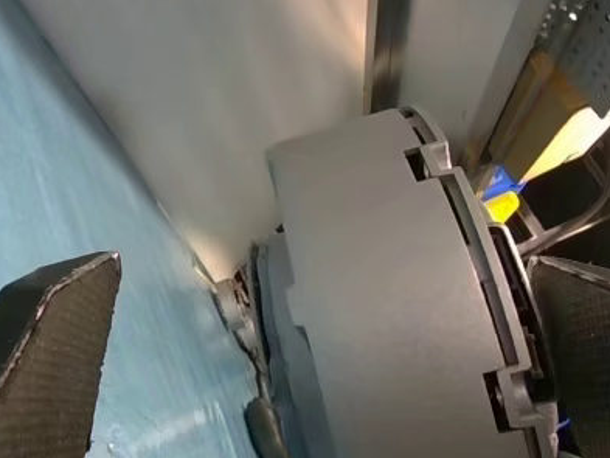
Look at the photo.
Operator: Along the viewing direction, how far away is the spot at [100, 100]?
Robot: 74.0 centimetres.
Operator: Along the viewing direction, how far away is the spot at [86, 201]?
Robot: 52.1 centimetres.
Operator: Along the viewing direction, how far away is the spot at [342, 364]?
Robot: 9.4 centimetres.
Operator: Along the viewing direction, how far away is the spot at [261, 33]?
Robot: 77.4 centimetres.
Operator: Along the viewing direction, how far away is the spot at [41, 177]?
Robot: 42.3 centimetres.
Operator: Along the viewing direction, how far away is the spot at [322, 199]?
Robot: 10.6 centimetres.
